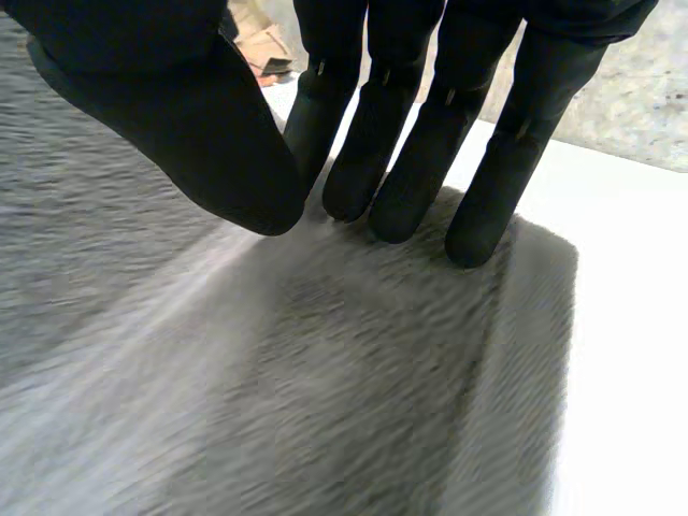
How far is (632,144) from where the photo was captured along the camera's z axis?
1.660 ft

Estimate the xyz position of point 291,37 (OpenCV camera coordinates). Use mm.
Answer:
(-84, -380, 735)

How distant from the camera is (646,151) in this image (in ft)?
1.635

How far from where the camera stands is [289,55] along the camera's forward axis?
0.683 meters

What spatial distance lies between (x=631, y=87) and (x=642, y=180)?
0.150 meters

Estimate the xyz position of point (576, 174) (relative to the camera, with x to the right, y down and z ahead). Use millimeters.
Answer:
(220, -74, 391)

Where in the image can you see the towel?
(270, 376)

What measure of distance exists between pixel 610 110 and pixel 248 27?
0.507 m

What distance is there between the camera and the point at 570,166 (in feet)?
1.381

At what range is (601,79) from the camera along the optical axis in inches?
19.95

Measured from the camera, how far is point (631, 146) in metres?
0.507

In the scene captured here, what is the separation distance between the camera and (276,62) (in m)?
0.627

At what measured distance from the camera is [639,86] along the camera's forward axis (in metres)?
0.486

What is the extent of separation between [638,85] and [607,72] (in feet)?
0.120
